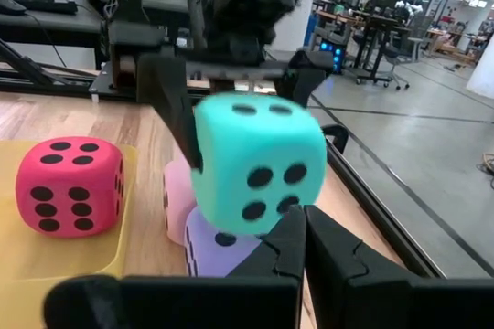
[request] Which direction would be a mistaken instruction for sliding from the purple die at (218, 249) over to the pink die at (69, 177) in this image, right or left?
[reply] right
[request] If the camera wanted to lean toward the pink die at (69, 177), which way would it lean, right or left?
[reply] left
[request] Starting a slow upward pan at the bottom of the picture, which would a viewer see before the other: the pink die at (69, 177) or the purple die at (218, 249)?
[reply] the purple die
